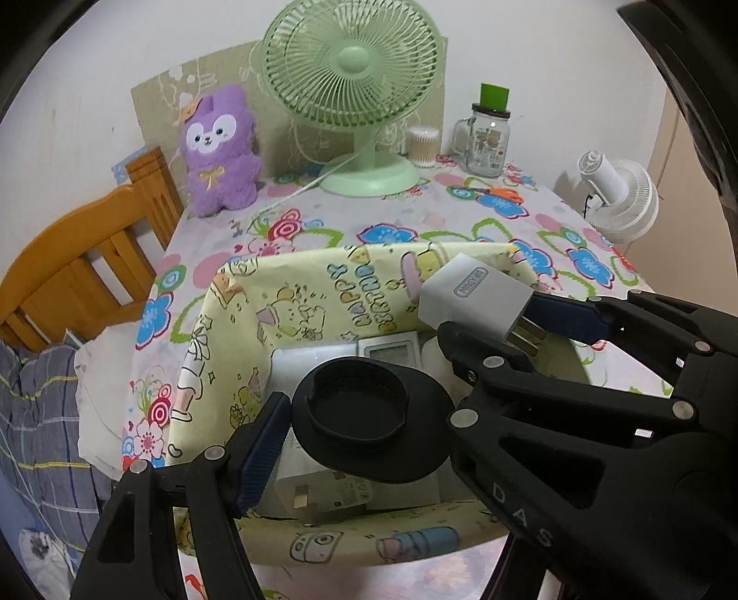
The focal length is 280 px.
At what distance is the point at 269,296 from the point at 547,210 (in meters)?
0.463

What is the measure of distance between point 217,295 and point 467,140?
0.507 m

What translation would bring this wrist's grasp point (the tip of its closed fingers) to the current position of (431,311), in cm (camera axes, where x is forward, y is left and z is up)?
(0.3, -2.9, 4.0)

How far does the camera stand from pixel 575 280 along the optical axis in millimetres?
285

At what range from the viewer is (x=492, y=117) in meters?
0.365

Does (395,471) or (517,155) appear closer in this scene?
(395,471)

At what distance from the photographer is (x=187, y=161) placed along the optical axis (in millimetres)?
333

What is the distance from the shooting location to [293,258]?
160mm

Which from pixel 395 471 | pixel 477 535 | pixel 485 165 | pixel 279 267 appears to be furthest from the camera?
pixel 485 165

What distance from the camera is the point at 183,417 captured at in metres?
0.101

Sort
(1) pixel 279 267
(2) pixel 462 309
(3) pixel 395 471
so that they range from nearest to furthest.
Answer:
(3) pixel 395 471 < (2) pixel 462 309 < (1) pixel 279 267

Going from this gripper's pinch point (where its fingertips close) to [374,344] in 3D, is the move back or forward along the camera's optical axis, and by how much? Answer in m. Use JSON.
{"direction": "forward", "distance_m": 0.076}

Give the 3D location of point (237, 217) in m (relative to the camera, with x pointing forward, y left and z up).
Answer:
(0.386, 0.209, 0.164)

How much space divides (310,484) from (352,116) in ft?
1.204

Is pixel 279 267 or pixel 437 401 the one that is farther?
pixel 279 267

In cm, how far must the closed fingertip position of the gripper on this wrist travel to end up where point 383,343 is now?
7.8

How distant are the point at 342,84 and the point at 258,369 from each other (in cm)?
30.8

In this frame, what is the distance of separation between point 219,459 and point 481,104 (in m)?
0.567

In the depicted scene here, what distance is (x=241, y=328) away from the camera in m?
0.168

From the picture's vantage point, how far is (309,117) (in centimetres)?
28.0

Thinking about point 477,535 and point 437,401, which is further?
point 437,401

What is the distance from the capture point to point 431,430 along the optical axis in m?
0.105

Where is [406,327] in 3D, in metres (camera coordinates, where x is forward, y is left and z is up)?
(0.208, -0.025, -0.004)

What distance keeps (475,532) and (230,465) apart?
0.082 metres

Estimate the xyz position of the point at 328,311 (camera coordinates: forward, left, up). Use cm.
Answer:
(19.0, 2.9, 0.8)

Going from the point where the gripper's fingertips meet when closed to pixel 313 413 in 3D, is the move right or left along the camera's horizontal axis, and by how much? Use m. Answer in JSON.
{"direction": "left", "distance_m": 0.023}

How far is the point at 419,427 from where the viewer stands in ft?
0.345
